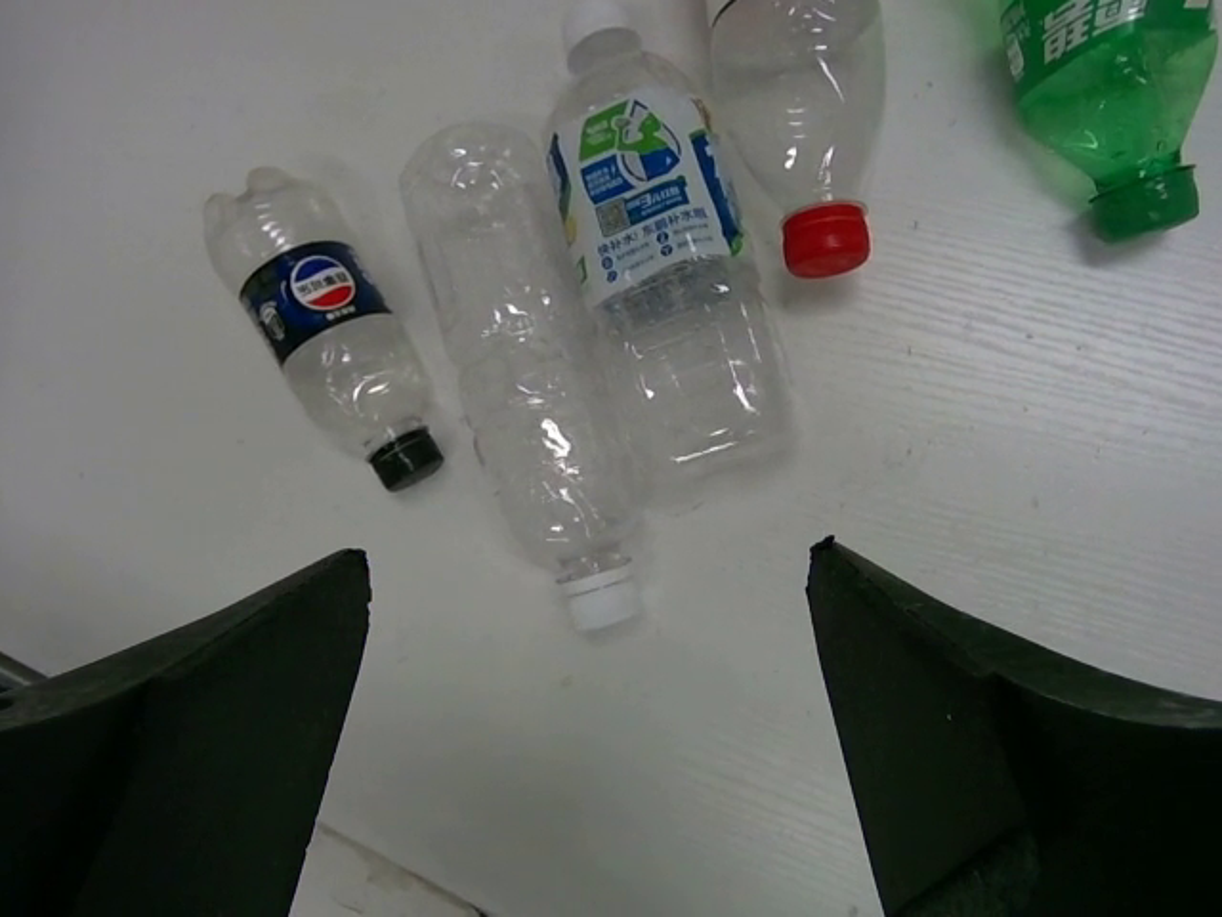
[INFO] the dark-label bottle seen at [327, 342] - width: 5 centimeters.
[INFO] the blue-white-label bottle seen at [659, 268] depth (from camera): 27 centimeters.
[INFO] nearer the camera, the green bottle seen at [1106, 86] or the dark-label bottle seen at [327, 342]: The green bottle.
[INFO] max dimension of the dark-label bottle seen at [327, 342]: 15 centimeters.
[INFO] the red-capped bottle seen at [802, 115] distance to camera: 27 centimeters.
